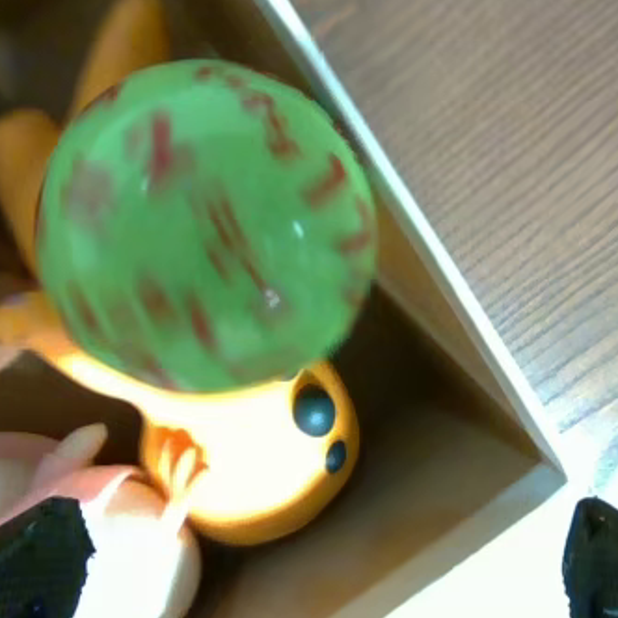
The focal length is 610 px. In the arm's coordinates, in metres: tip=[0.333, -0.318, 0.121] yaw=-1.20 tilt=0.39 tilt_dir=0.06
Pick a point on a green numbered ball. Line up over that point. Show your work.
Green numbered ball: at (209, 220)
Where the gripper would land: (280, 427)
Error right in the picture ~ -0.016 m
Error up in the picture ~ 0.048 m
Picture right, in the arm's axes = (cos(yaw), sin(yaw)) = (cos(-1.20), sin(-1.20)) = (0.362, -0.932)
Picture up, in the arm's axes = (-sin(yaw), cos(yaw)) = (0.932, 0.362)
Move = error right * picture right + error up * picture up = -0.016 * (0.362, -0.932) + 0.048 * (0.932, 0.362) = (0.039, 0.032) m
New position = tip + move = (0.333, -0.318) + (0.039, 0.032) = (0.372, -0.286) m
Distance to move = sqrt(0.039**2 + 0.032**2) = 0.050 m
Lined up to begin with (within 0.02 m)? 0.050 >= 0.02, so no
